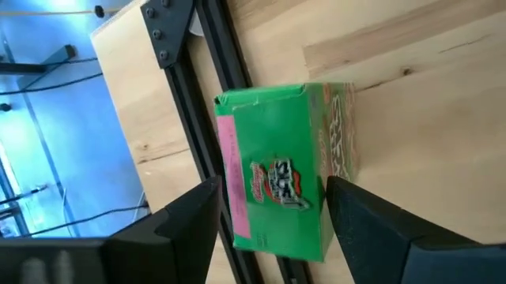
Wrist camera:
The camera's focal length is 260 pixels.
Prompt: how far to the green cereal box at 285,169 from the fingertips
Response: 14 millimeters

